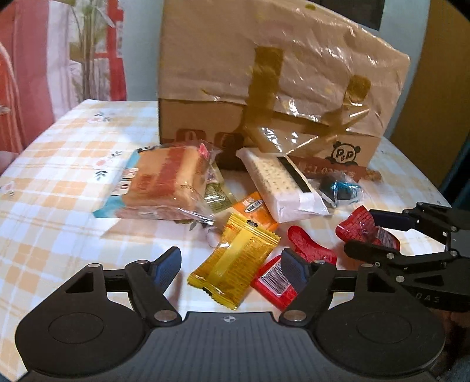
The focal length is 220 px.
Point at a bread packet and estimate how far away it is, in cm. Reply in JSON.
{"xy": [227, 272], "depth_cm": 15.6}
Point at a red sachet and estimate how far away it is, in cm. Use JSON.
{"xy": [359, 227], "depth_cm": 18.2}
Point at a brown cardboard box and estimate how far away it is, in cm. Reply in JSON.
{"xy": [284, 66], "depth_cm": 18.7}
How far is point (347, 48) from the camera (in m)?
0.165
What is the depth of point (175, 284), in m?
0.159
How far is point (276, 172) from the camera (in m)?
0.205
